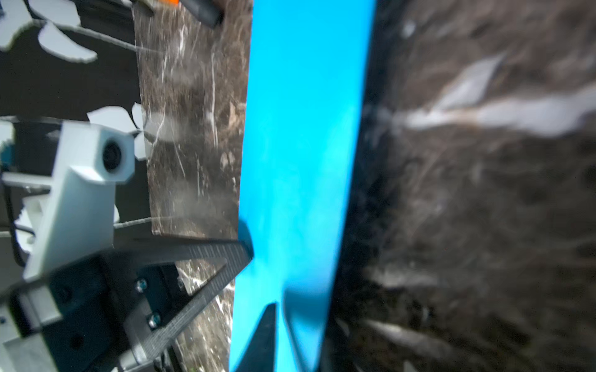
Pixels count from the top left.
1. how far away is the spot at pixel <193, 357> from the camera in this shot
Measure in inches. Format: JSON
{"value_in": 11.8}
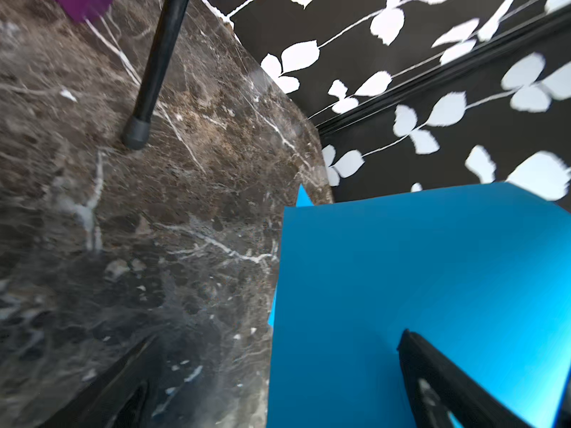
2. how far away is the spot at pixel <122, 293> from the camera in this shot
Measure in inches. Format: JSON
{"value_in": 6.6}
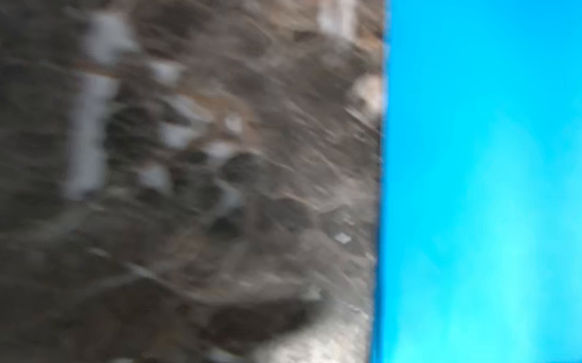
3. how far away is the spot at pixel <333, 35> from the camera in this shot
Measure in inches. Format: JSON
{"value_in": 4.2}
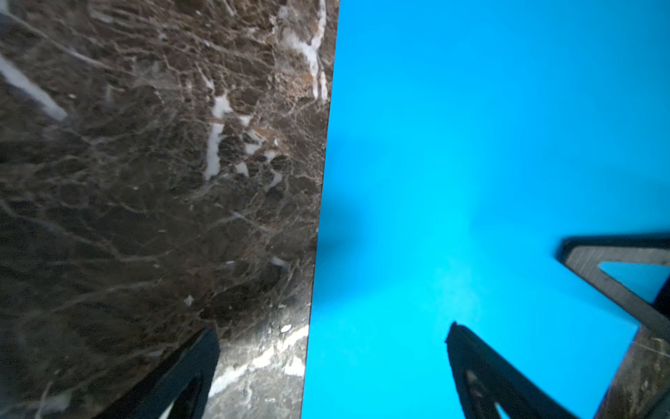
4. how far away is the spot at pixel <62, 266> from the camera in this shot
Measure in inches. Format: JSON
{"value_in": 3.5}
